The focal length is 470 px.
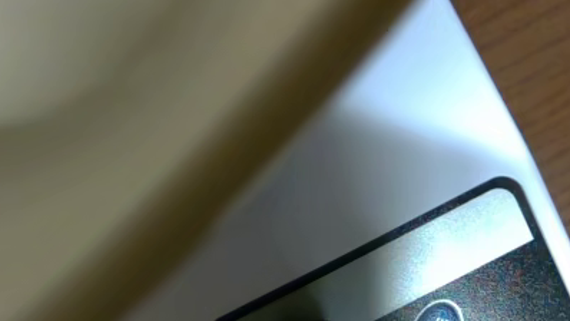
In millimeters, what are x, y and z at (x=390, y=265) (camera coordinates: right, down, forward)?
(21, 21, 92)

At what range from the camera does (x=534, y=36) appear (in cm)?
11.7

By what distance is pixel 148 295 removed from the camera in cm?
9.3

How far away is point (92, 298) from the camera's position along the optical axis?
0.093 metres

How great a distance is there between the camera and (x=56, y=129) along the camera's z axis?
0.101 m

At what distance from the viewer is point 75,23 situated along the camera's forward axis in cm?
10.1

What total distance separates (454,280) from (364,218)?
23mm

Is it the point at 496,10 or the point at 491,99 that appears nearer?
the point at 491,99

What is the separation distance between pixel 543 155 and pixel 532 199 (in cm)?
2.7

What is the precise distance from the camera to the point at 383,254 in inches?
3.63

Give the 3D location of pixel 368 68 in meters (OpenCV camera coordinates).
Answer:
(0.017, -0.019, 0.095)

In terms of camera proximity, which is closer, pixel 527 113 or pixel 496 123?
pixel 496 123

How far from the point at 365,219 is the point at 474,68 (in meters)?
0.038

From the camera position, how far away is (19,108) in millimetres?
99

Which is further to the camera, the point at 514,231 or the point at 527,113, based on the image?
the point at 527,113

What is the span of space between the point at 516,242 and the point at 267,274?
0.051 m

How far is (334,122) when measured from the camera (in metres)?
0.094

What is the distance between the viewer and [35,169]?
99 millimetres

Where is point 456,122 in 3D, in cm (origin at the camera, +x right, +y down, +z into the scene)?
(3.5, -0.8, 9.4)

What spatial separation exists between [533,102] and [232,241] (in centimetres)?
8.2
